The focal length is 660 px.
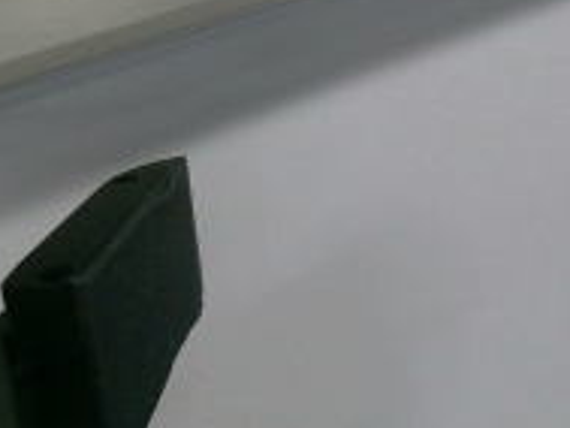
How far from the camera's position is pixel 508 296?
0.202m

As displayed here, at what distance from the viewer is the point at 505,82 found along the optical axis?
25.4 cm

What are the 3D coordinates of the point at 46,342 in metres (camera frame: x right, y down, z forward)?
(-0.027, 0.015, 0.078)

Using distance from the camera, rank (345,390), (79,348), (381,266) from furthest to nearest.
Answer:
(381,266) → (345,390) → (79,348)

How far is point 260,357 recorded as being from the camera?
186 millimetres

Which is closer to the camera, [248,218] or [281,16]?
[248,218]

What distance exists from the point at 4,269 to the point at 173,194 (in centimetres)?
11.2

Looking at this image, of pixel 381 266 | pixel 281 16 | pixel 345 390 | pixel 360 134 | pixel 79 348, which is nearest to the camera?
pixel 79 348

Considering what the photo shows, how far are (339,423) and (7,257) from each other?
10.4cm

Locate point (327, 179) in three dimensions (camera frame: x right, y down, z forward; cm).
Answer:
(1.5, -1.2, 22.0)

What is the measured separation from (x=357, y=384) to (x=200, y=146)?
9.4 centimetres

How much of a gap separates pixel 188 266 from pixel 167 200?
1.4 centimetres

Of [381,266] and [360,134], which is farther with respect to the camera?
[360,134]

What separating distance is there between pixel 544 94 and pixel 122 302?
0.217m

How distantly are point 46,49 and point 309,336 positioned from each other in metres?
0.125

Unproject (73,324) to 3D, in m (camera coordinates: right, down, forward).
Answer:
(-0.023, 0.012, 0.077)

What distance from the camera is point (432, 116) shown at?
0.240 metres

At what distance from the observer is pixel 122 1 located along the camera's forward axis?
23.5cm

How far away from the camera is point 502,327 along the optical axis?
0.644ft

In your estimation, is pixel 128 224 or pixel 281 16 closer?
pixel 128 224

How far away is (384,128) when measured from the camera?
23.5 cm

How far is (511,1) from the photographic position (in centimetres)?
28.1

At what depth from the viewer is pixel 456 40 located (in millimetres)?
264
